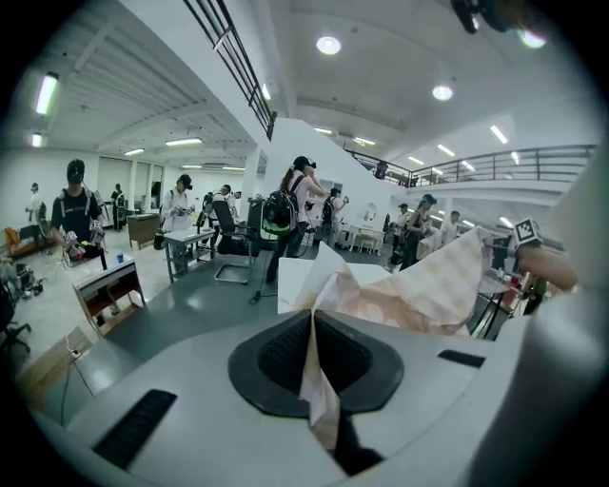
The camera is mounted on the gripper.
camera to the point at (302, 108) distance pls
Around 546 centimetres.

For the point at (184, 305) and the point at (378, 238), whose distance to the camera is larger?
The point at (378, 238).

What's the distance from my viewpoint to the point at (347, 133)?
Around 692 centimetres.

Where along the depth axis is the point at (259, 130), counting from the camera?
Around 269 centimetres.

What is the direct line distance between the point at (312, 138) and the point at (302, 108)?
Around 389 centimetres.

